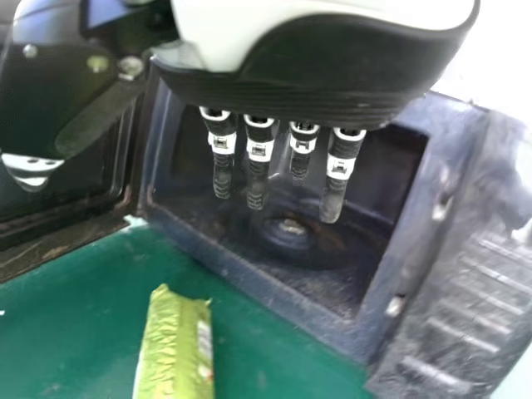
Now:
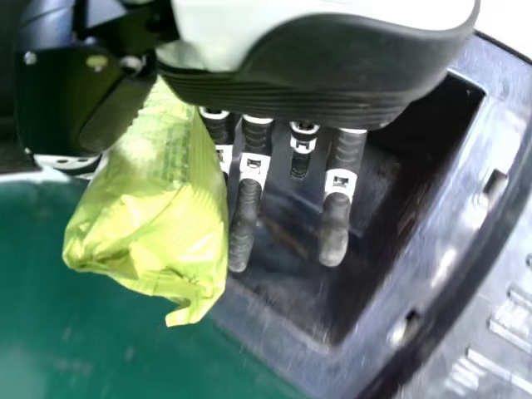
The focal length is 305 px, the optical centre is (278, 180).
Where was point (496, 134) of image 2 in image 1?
[441, 166]
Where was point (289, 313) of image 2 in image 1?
[321, 300]
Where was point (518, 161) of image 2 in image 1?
[457, 186]
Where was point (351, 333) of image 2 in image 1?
[361, 309]
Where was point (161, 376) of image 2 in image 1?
[242, 352]
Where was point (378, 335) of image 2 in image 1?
[378, 309]
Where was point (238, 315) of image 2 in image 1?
[288, 305]
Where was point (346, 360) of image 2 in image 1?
[361, 328]
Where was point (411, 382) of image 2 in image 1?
[395, 340]
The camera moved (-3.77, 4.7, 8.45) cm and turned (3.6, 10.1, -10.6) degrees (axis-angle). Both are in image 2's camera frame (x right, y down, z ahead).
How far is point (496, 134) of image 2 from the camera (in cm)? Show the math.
Match in image 1: (441, 166)
Lens distortion: too large to triangulate
Depth ≈ 13.8 cm
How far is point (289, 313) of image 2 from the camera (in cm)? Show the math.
Match in image 1: (321, 300)
Lens distortion: too large to triangulate
Depth ≈ 19.1 cm
